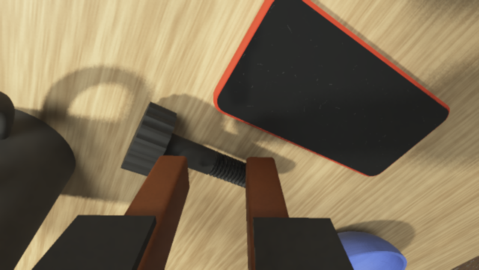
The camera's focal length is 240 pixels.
Query: What forward advance puts the fingertips level with the bolt?
Result: Along the tool axis, the bolt sits beyond the tool tip by 2.2 cm.
Query: What forward advance puts the fingertips level with the phone?
Result: Along the tool axis, the phone sits beyond the tool tip by 4.0 cm.
Query: What forward advance puts the fingertips level with the bowl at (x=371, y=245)?
Result: Along the tool axis, the bowl sits beyond the tool tip by 5.6 cm.
Query: What forward advance puts the fingertips level with the point at (x=316, y=106)?
Result: Along the tool axis, the point at (x=316, y=106) sits beyond the tool tip by 4.2 cm.
